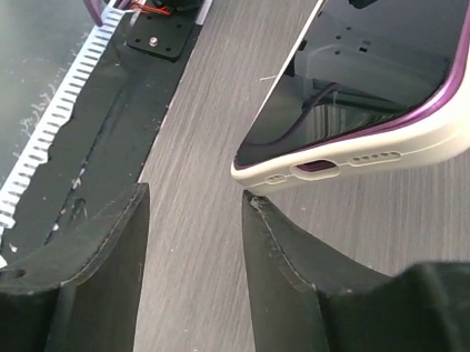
Q1. How far away from the fingertips is the phone at pixel (386, 84)? (in inches) Format: JSON
A1. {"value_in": 2.8}

